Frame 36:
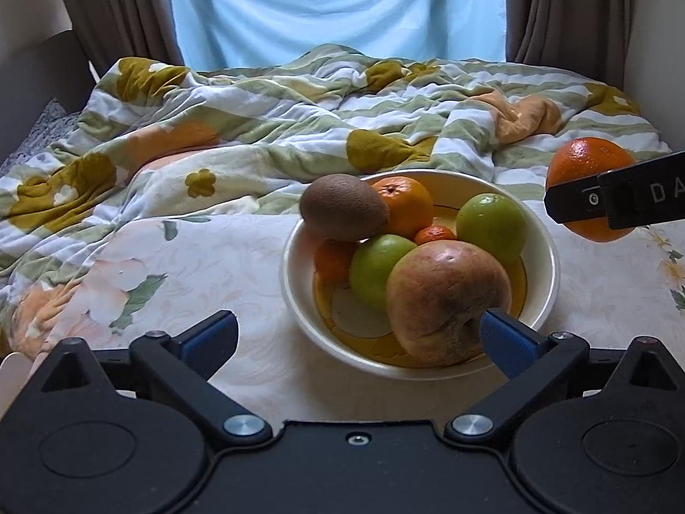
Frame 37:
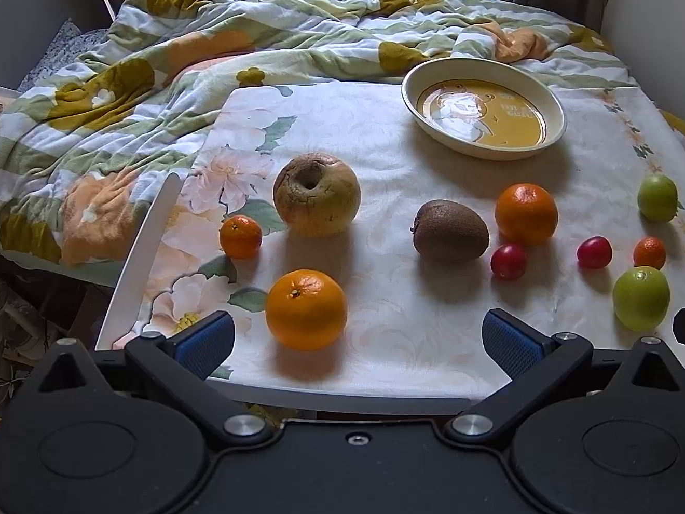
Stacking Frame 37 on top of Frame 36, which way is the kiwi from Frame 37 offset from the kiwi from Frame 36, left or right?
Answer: right
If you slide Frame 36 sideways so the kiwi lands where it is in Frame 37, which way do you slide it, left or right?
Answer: right
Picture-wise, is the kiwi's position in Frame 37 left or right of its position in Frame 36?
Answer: right
